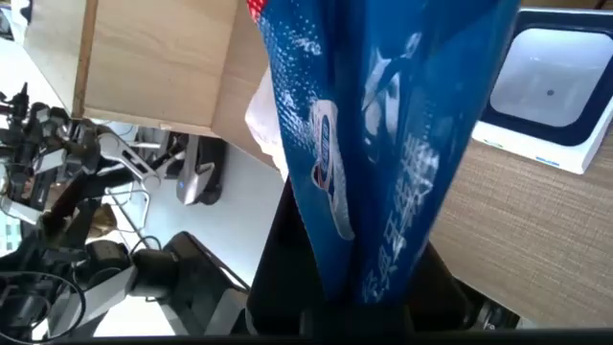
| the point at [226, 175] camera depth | 193.1 centimeters |
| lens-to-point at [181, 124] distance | 66.9 centimeters |
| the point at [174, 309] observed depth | 55.4 centimeters |
